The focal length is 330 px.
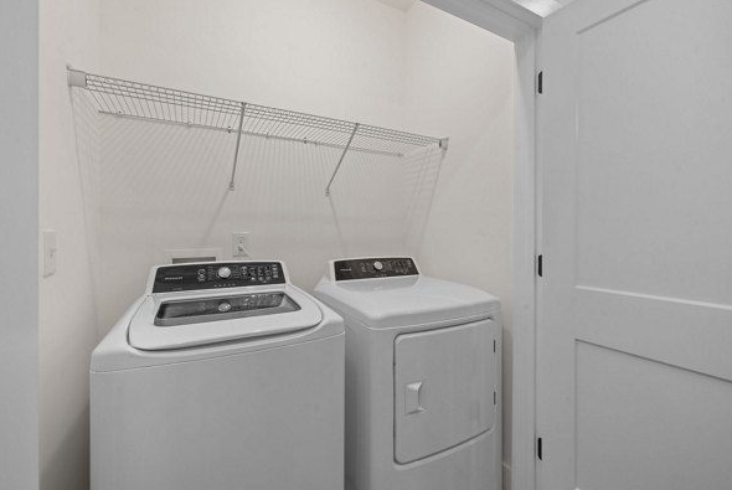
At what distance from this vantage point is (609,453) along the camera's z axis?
1.21m

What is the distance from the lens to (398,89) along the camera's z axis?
253 cm

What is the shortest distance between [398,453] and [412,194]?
1685 millimetres

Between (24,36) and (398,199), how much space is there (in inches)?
83.6

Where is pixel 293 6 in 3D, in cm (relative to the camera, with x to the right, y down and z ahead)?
(-47, -154, 210)

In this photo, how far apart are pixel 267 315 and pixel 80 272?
0.86 meters

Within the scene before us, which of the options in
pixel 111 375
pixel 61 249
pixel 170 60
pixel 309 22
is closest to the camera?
pixel 111 375

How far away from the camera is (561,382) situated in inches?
54.2

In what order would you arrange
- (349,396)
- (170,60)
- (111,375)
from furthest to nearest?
(170,60) > (349,396) > (111,375)

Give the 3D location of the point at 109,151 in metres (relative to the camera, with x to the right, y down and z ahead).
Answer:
(-1.30, -0.47, 1.66)

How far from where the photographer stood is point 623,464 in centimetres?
117

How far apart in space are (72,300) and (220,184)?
0.91 m

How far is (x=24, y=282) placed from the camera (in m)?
0.58

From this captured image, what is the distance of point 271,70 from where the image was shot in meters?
2.04

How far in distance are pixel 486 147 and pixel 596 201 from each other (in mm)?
756

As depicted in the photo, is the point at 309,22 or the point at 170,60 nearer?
the point at 170,60

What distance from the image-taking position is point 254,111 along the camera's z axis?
1.70 m

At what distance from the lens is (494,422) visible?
1.56 meters

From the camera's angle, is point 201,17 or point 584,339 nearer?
point 584,339

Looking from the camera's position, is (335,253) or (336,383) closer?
(336,383)

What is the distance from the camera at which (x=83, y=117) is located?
4.63 feet

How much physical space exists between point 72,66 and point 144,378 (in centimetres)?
124

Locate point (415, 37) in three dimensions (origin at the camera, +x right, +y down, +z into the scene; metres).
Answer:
(0.37, -1.55, 2.43)
